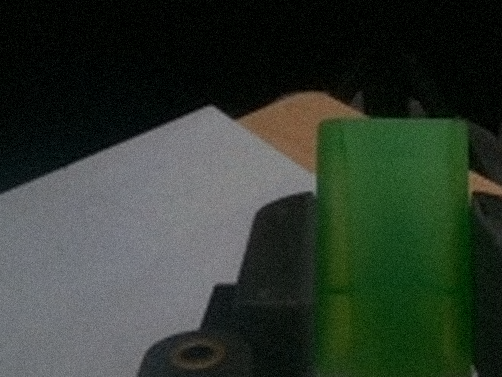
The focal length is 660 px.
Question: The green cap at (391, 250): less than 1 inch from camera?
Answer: No.

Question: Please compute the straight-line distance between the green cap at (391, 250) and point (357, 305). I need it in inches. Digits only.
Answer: 0.3

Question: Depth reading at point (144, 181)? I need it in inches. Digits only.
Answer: 18.3

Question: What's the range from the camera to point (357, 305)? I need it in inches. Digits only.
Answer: 3.5

